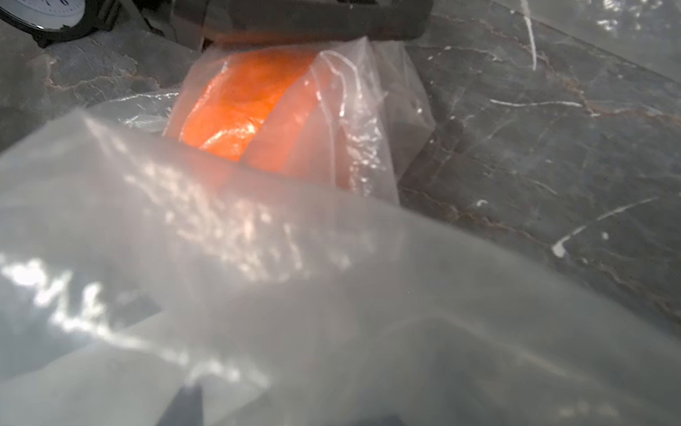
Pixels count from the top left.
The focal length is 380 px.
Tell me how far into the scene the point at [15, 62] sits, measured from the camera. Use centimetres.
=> 27.8 centimetres
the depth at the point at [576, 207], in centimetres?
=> 14.8 centimetres
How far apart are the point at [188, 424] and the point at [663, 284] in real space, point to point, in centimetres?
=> 14.3 centimetres
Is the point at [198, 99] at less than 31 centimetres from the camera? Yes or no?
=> yes
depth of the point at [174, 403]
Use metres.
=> 0.082 metres
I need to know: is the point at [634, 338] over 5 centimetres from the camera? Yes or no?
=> yes
